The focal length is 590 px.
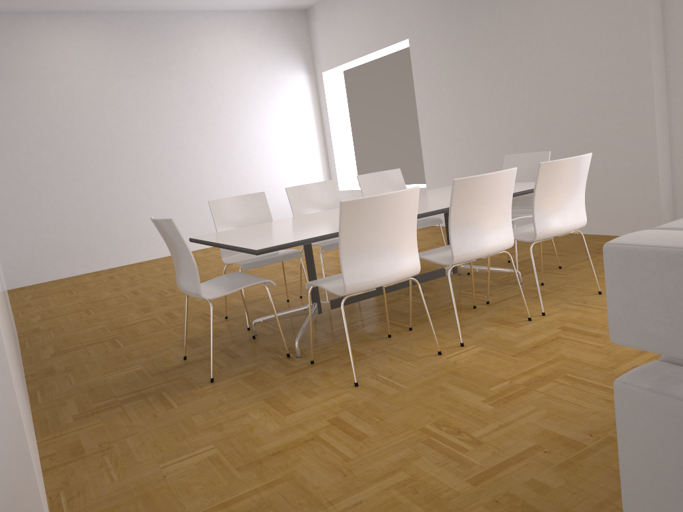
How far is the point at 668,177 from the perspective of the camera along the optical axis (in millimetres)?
5214

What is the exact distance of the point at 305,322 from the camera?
367cm

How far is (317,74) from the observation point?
9.76m

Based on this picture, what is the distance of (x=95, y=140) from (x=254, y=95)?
8.17 feet

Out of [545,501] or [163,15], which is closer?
[545,501]

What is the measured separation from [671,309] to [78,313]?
542 cm

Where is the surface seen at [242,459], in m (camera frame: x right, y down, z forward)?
(-0.40, 0.87, 2.38)

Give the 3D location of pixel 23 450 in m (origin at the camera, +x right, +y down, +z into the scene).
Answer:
(-0.94, 0.61, 1.75)

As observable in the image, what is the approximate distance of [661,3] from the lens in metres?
5.00

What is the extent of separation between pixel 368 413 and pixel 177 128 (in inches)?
277

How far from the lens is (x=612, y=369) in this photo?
8.91ft

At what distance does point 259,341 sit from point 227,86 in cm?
612

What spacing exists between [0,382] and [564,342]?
2.59 meters

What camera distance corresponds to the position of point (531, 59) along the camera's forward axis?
6.04 meters

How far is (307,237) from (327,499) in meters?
1.53

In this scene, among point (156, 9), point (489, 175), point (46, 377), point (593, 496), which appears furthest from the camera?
point (156, 9)

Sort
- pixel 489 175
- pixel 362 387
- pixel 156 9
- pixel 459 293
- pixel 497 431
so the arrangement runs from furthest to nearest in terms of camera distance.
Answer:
pixel 156 9 → pixel 459 293 → pixel 489 175 → pixel 362 387 → pixel 497 431

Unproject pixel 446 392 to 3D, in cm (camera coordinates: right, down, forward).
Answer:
(48, 69, 272)

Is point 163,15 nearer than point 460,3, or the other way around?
point 460,3

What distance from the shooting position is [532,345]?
10.3 feet

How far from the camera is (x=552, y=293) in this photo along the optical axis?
4.05 metres

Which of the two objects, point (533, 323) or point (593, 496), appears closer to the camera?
point (593, 496)

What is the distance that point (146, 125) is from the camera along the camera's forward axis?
8.49 m
